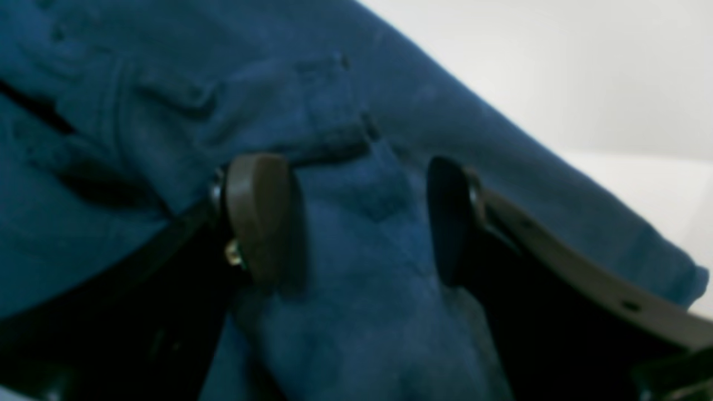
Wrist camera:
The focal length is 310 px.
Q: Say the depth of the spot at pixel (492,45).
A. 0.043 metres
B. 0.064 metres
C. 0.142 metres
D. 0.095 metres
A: C
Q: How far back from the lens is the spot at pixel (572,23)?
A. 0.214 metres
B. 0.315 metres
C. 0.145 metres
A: C
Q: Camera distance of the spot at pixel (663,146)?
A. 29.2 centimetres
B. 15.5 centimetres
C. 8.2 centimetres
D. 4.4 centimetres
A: B
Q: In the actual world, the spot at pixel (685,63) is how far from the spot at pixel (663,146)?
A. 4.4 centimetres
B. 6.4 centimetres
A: A
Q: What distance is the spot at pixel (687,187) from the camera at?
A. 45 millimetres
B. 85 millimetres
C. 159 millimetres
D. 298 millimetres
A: C
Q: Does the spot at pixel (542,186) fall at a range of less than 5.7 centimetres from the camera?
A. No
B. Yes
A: A
